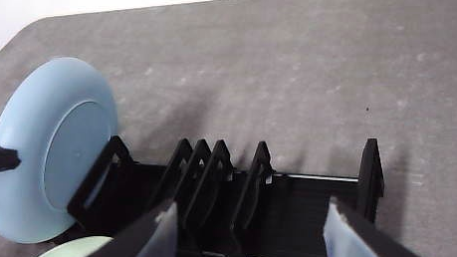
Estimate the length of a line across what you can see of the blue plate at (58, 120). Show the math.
Actual size: about 19.0 cm
Edges: (5, 237), (86, 64)
Size in pixels = sqrt((86 - 5)^2 + (237 - 64)^2) = 191 px
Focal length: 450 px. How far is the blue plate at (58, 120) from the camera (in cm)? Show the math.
Distance from the camera = focal length * actual size / size in pixels = 450 * 19.0 / 191 = 44.8 cm
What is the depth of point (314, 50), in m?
0.66
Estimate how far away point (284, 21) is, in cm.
73.7
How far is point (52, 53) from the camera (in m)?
0.89
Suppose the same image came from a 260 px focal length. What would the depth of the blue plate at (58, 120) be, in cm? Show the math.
Distance from the camera = focal length * actual size / size in pixels = 260 * 19.0 / 191 = 25.9 cm
